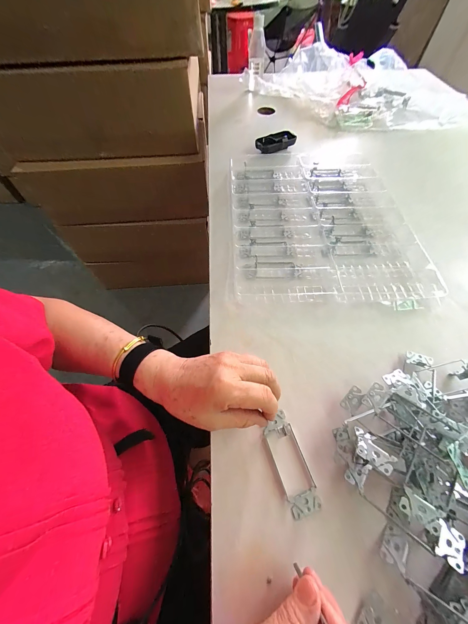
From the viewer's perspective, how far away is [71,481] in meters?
0.179

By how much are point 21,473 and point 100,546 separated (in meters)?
0.088

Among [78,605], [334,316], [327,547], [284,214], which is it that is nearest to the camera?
[78,605]

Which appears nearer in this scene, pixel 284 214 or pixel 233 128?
pixel 284 214

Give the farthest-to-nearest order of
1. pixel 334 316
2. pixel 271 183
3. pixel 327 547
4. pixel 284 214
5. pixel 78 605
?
pixel 271 183, pixel 284 214, pixel 334 316, pixel 327 547, pixel 78 605

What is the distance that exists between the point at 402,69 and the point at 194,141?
0.747 meters

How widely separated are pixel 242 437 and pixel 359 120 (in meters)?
0.907

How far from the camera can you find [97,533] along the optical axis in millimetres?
184

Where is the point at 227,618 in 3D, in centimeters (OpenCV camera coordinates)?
(-0.5, 27.7, 21.2)

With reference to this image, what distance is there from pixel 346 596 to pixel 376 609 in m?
0.026

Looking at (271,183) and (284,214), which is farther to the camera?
(271,183)

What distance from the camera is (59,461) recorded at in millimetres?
180

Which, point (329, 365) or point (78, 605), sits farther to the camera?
point (329, 365)

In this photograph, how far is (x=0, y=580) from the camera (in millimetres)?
132

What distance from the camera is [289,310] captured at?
0.389 m

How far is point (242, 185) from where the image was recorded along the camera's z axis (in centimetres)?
53.9

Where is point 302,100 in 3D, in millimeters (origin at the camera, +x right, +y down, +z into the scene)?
(220, -680, 752)

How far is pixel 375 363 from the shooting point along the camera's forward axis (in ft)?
1.105

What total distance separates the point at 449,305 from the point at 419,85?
0.816m

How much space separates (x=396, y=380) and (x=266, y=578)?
25.3 centimetres

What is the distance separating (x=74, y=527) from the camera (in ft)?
0.559

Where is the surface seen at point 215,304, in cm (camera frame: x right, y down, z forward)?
(-3.2, -1.2, 39.4)

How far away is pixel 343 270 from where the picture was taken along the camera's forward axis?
419 millimetres
